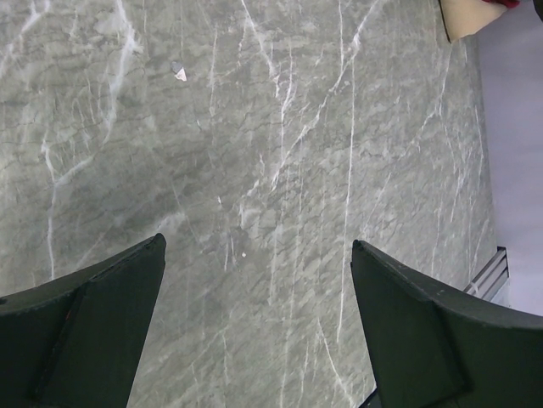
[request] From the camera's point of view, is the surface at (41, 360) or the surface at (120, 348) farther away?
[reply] Probably the surface at (120, 348).
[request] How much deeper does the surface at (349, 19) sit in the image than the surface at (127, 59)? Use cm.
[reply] It's 14.5 centimeters farther away.
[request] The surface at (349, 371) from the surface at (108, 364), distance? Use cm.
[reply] It comes to 36.8 centimeters.
